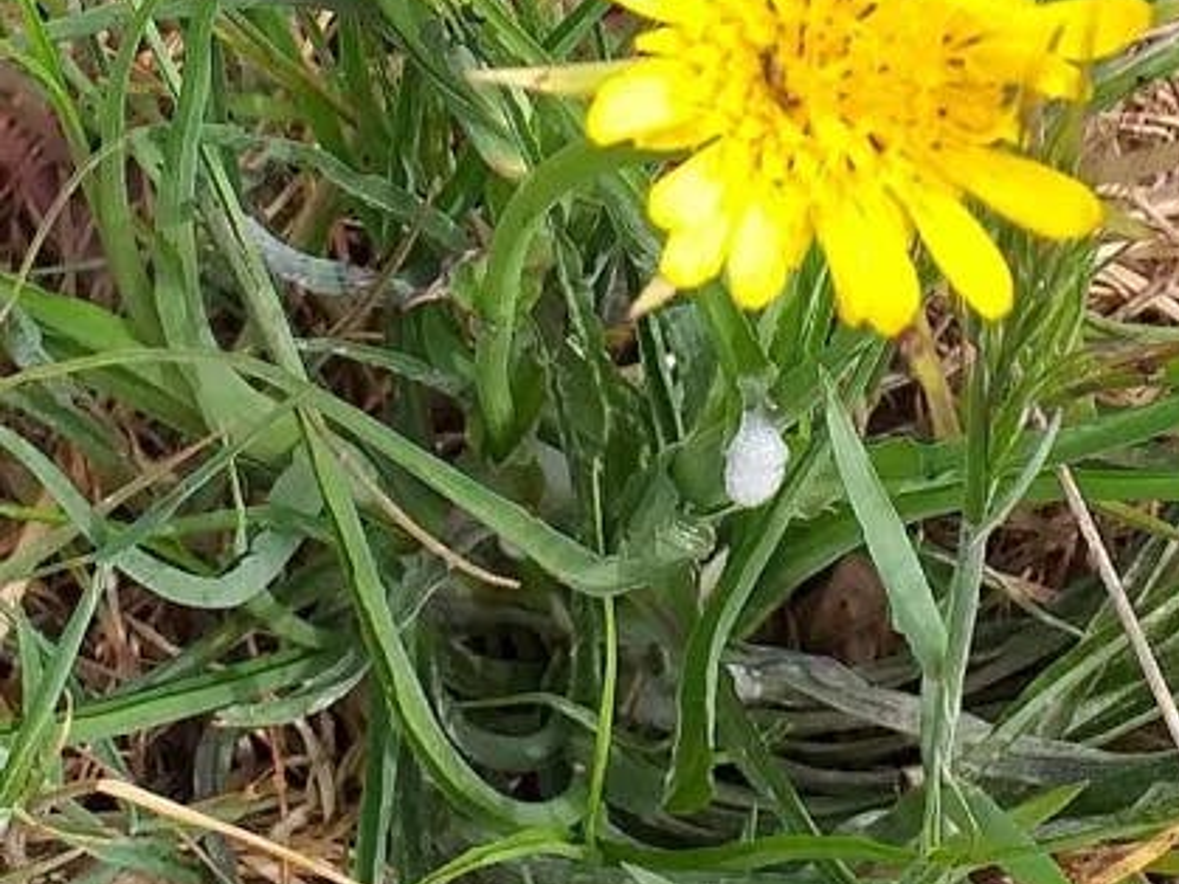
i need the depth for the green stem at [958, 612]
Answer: ~258 mm.
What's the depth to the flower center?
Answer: ~230 mm.
